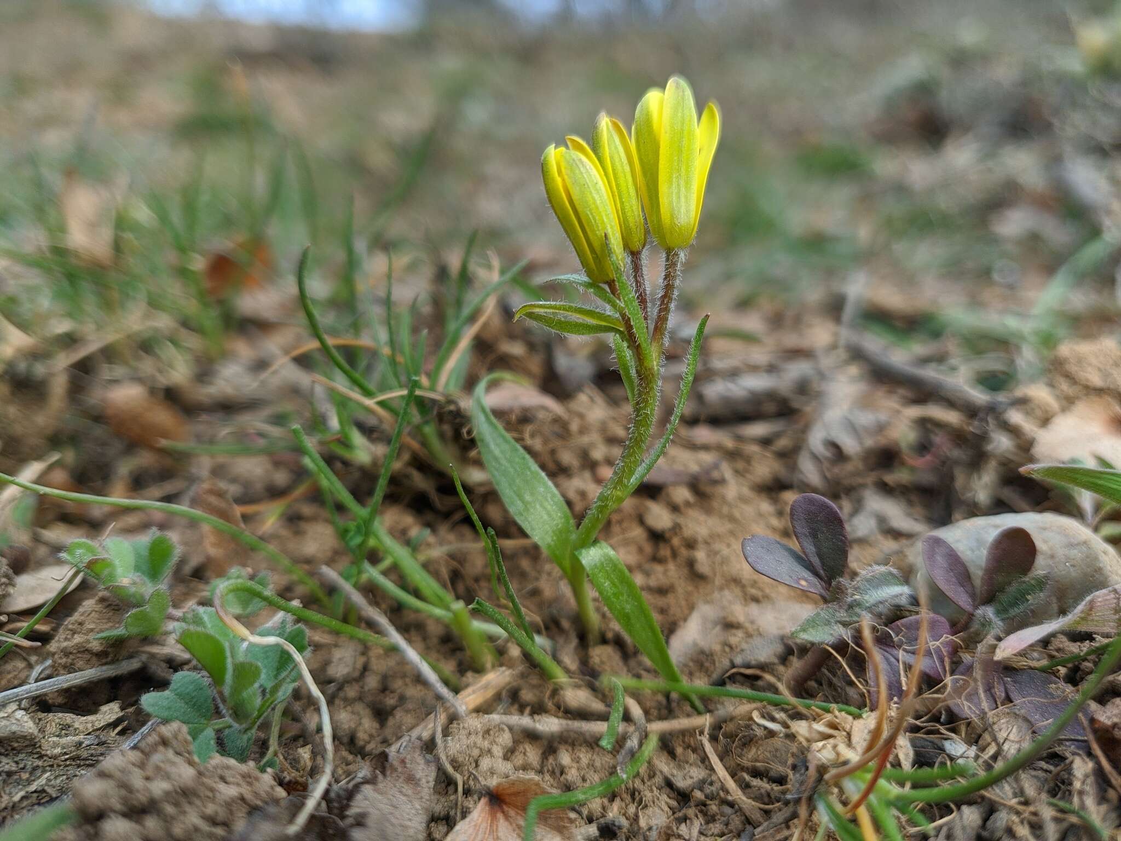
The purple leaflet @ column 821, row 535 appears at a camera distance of 9.6 cm.
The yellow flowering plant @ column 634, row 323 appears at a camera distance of 9.1 cm.
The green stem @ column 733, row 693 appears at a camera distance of 9.1 cm.
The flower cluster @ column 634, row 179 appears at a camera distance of 9.8 cm.
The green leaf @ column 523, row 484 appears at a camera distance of 10.4 cm.
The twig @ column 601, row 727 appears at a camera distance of 9.8 cm.
